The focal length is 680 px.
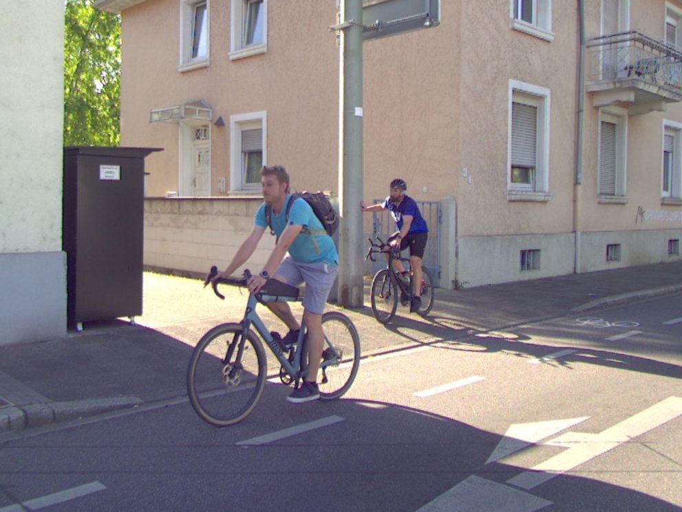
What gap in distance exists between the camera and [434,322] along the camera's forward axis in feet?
30.3

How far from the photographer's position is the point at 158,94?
18611 millimetres

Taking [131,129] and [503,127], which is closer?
[503,127]

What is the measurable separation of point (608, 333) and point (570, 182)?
23.8ft

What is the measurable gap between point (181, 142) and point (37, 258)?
467 inches

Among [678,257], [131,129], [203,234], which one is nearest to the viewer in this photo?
[203,234]

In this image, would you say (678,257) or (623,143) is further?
(678,257)

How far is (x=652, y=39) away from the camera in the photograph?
62.2 feet

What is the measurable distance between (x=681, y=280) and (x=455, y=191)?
5.46 meters

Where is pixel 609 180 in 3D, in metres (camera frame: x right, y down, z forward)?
(6.43, -1.80, 17.84)

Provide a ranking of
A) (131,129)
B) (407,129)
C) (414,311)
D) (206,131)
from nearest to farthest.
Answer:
(414,311) → (407,129) → (206,131) → (131,129)

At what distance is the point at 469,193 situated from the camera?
501 inches

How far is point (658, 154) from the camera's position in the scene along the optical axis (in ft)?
64.0

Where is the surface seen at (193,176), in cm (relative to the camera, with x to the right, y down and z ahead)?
(-403, -206, 1814)

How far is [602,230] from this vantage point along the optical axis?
1701cm

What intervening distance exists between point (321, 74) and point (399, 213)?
19.8ft

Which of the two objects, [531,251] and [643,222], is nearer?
[531,251]

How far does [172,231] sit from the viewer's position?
496 inches

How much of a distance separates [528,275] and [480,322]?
5.17 meters

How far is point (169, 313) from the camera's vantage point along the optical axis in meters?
8.31

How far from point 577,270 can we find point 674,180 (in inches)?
290

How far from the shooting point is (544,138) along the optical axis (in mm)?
14991

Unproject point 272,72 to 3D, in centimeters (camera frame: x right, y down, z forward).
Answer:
(-157, -405, 1549)
